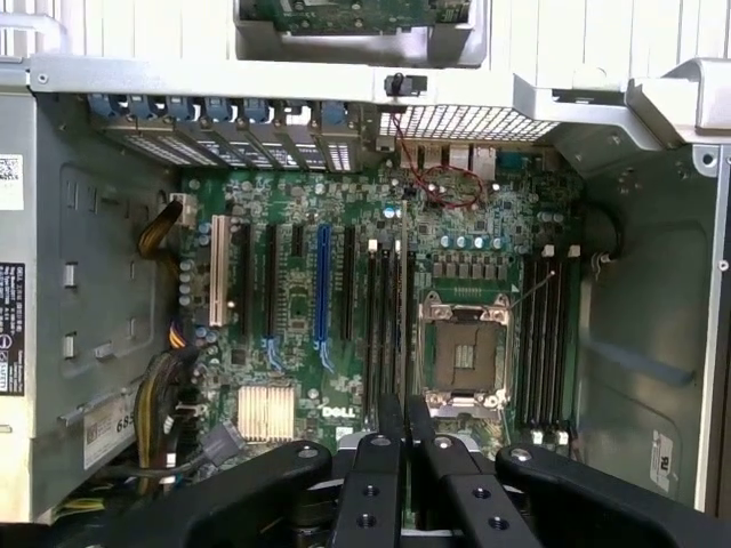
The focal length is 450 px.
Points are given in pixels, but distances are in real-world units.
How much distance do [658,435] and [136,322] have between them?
1.134 feet

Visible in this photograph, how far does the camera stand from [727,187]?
22.0cm

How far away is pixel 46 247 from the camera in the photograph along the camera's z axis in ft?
0.726

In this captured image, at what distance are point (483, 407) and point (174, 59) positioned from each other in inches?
12.50

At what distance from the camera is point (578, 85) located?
0.223m

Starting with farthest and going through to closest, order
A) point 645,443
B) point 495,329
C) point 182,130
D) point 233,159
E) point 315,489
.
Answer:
1. point 495,329
2. point 233,159
3. point 645,443
4. point 182,130
5. point 315,489

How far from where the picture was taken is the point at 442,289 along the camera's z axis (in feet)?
1.182

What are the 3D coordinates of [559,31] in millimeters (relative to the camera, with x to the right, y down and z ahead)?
(163, -208, 374)

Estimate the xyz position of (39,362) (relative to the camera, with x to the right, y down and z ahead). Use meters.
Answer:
(-0.161, 0.041, 0.220)

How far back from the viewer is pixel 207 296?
36.1 centimetres

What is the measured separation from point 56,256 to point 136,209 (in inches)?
3.43

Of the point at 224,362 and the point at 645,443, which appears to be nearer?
the point at 645,443

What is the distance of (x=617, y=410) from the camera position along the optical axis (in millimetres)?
311

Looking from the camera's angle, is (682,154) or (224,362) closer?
(682,154)

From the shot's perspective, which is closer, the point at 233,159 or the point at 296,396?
the point at 233,159

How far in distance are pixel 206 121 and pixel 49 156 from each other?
78mm

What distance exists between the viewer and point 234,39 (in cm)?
37.0

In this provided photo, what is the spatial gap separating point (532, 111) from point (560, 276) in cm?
17.5

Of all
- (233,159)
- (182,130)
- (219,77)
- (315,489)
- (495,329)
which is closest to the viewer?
(315,489)

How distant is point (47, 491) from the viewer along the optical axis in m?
0.233

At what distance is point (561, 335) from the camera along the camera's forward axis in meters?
0.362

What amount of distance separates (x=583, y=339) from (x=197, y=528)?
34.8 cm

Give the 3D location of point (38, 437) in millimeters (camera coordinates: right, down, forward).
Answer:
(-164, 80, 223)
